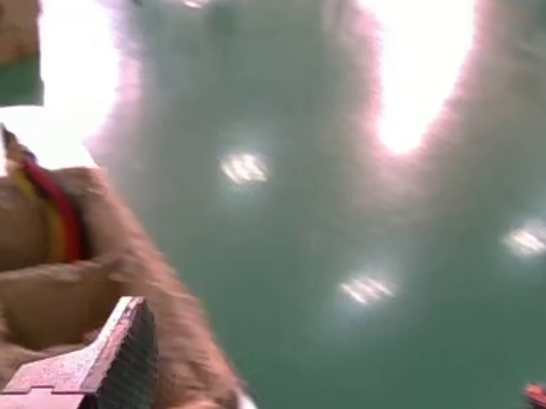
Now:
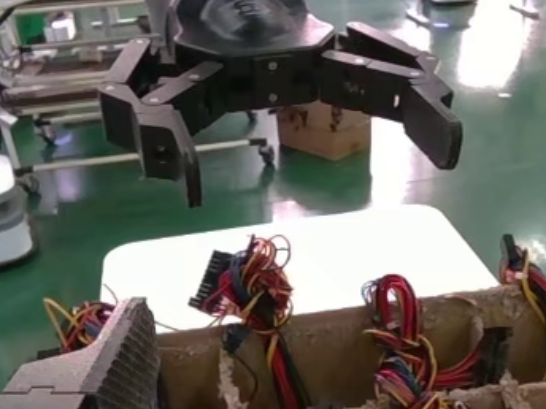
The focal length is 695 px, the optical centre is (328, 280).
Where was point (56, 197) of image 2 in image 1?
out of view
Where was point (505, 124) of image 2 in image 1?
[205, 36]
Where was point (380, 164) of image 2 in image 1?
[49, 68]
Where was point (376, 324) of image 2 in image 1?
out of view
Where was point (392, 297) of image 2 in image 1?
out of view
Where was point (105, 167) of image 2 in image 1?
out of view
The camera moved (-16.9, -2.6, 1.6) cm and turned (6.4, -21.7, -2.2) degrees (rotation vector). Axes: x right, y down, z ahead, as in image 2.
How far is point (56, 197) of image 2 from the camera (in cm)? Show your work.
Same point in image 1: out of view, so can't triangulate
Estimated depth ≈ 291.3 cm
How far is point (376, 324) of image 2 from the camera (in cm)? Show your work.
Same point in image 1: out of view, so can't triangulate
Estimated depth ≈ 50.3 cm
